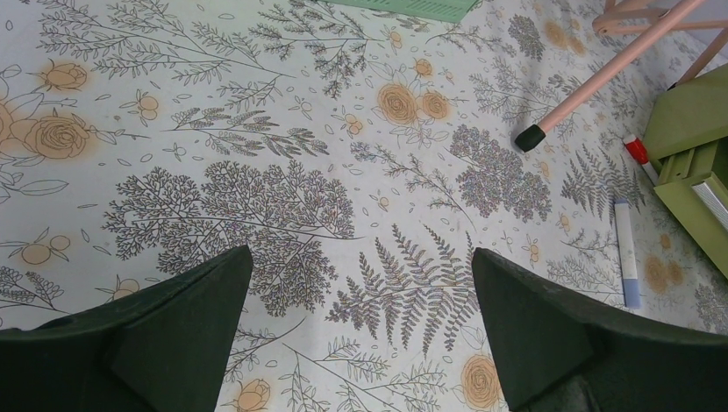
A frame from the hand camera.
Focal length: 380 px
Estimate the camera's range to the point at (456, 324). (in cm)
29.6
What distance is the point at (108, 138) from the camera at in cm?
22.5
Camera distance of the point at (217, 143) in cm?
25.3
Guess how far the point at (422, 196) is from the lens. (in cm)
31.5
